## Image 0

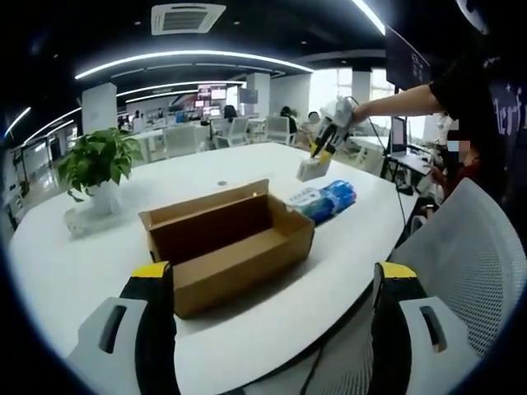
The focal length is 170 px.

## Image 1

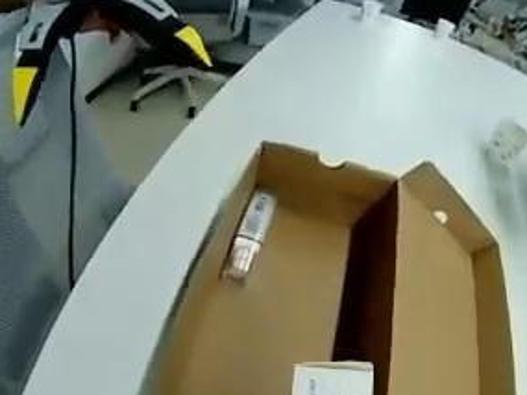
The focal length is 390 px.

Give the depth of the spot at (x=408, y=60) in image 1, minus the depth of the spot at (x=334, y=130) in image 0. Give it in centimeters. 55.9
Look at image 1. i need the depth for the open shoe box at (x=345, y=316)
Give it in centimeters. 36.9
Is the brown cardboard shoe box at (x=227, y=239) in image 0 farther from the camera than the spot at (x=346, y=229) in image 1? No.
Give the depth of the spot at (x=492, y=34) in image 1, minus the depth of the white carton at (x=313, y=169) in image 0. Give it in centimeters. 438.1
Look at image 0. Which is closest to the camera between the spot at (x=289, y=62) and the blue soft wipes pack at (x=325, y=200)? blue soft wipes pack at (x=325, y=200)
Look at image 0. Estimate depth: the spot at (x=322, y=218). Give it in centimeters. 46.9
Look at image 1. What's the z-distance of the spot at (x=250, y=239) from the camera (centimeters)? 39.3
